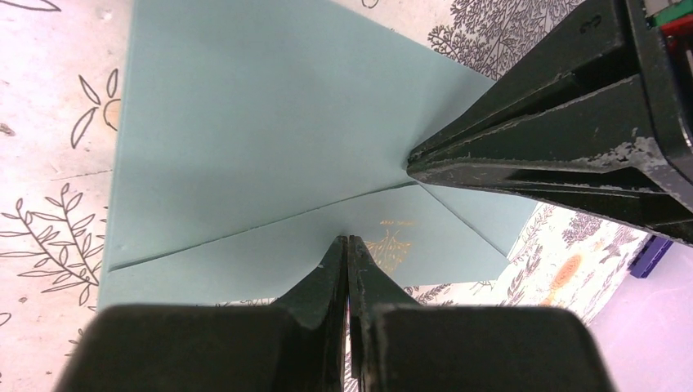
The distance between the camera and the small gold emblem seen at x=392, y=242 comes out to 6.7 in.
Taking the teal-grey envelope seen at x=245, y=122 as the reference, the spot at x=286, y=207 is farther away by 0.9 in.
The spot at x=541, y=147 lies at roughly 3.7 in from the camera.
